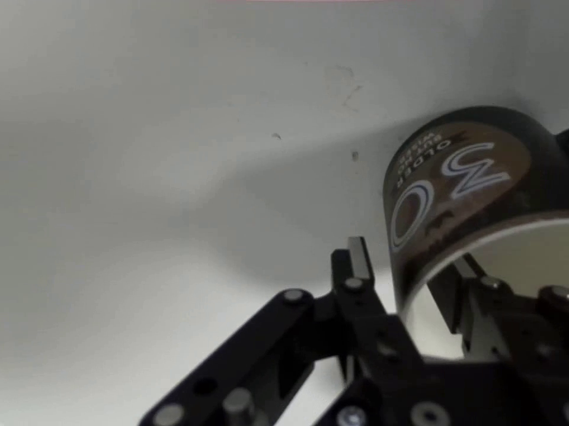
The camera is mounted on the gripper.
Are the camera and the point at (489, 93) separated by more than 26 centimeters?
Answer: no
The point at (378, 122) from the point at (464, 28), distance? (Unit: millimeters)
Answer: Best guess: 54 millimeters.
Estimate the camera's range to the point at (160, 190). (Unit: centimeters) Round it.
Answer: It's roughly 24 centimeters from the lens.
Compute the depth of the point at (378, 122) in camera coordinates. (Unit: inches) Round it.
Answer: I'd say 8 inches.
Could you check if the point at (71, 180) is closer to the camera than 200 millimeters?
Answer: no
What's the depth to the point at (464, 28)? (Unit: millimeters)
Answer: Roughly 166 millimeters.
